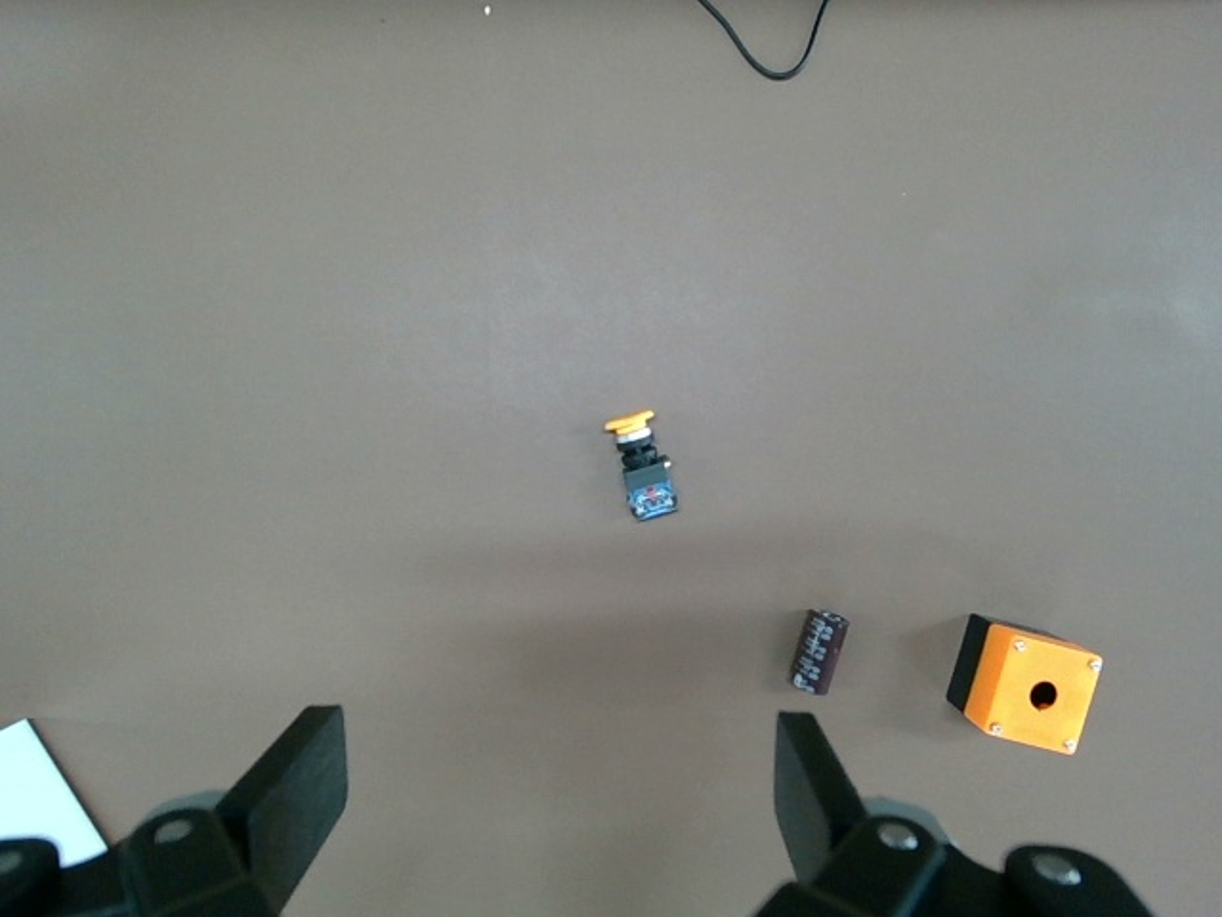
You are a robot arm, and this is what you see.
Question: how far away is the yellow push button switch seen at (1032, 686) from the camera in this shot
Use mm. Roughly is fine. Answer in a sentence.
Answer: It's about 541 mm away.

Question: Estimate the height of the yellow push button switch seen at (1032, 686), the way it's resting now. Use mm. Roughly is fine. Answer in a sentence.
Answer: It stands 62 mm high.

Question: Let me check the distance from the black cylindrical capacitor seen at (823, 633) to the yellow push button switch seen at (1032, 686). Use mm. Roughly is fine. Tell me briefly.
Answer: Estimated: 153 mm.

